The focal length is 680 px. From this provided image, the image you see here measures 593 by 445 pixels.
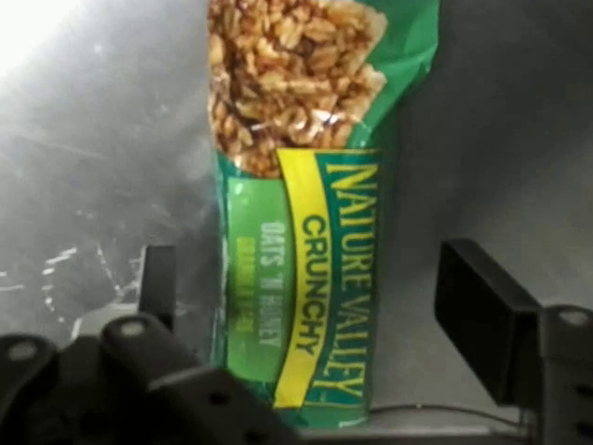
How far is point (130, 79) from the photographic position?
0.542ft

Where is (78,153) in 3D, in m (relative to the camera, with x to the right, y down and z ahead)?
(-0.057, -0.018, 0.171)

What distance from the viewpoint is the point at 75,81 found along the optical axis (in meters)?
0.165

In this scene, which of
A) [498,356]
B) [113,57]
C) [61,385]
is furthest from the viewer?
[113,57]

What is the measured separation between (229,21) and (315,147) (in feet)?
0.112

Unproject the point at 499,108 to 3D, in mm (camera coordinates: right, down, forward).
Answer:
(47, -27, 171)

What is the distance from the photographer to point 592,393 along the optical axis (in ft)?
0.334

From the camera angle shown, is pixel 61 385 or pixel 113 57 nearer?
pixel 61 385

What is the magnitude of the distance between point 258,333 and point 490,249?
0.063m

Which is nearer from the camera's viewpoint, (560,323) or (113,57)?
(560,323)

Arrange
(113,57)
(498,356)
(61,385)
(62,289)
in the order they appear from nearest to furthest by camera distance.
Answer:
(61,385), (498,356), (113,57), (62,289)

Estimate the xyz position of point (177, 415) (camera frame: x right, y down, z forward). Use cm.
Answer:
(-1.6, 2.5, 9.0)

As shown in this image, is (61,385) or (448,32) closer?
(61,385)

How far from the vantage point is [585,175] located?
17.6cm

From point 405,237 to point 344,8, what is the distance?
0.063m

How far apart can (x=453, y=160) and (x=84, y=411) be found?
0.109 metres

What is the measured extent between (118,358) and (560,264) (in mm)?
122

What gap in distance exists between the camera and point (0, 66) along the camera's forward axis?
163 millimetres

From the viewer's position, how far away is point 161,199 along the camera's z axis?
0.176m

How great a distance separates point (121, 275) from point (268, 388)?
0.163 ft

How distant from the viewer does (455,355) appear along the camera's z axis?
0.195 metres

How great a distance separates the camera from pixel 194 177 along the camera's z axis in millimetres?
174

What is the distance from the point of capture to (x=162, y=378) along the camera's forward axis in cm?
9.9
